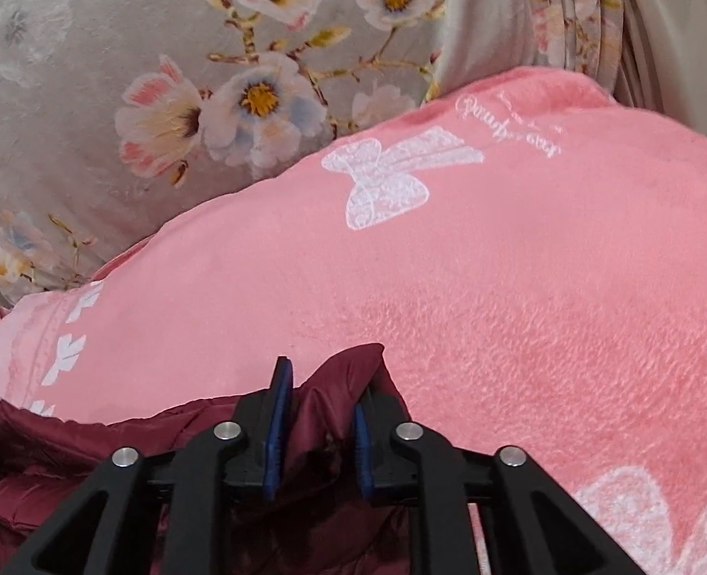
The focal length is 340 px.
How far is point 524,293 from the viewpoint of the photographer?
0.770ft

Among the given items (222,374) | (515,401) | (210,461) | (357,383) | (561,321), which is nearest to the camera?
(210,461)

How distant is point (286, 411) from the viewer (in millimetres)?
96

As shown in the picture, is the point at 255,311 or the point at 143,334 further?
the point at 143,334

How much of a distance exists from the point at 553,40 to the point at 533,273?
606 mm

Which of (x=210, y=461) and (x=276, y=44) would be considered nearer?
(x=210, y=461)

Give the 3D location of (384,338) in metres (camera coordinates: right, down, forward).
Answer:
(0.023, 0.038, 0.253)

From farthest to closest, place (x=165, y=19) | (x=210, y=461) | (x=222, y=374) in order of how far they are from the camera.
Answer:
(x=165, y=19), (x=222, y=374), (x=210, y=461)

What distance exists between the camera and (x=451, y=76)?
1.723 feet

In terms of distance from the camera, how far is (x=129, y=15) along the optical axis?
0.303 m

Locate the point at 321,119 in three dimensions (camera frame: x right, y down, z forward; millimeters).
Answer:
(-53, -303, 562)

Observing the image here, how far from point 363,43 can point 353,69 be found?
0.174ft

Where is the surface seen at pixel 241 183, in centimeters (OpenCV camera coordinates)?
(-21.0, -19.7, 59.9)

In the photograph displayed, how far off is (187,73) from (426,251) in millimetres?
453

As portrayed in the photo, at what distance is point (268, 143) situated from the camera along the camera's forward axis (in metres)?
0.562

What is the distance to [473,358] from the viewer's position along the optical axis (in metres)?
0.211

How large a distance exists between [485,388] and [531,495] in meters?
0.140

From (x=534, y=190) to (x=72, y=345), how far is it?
28.14 inches

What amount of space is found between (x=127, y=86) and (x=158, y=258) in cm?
29.5

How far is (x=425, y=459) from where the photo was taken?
0.071m

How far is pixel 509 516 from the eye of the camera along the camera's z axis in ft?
0.180

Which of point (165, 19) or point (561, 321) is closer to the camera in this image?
point (561, 321)

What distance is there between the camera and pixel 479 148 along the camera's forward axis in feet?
1.449
